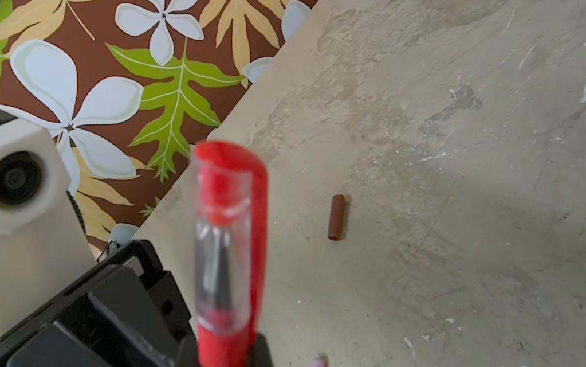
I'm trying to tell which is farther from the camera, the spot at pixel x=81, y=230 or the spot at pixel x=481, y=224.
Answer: The spot at pixel x=481, y=224 is the more distant one.
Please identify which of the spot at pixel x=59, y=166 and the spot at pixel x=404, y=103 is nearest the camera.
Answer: The spot at pixel x=59, y=166 is closest.
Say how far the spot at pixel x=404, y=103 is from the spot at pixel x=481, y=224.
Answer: The distance is about 147 millimetres.
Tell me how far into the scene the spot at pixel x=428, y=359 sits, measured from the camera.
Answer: I'd estimate 301 millimetres.
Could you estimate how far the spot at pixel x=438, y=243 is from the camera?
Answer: 335 millimetres or so.
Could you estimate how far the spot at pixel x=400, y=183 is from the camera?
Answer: Somewhere near 381 millimetres.
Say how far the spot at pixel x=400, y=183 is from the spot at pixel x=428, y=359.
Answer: Somewhere around 138 millimetres.
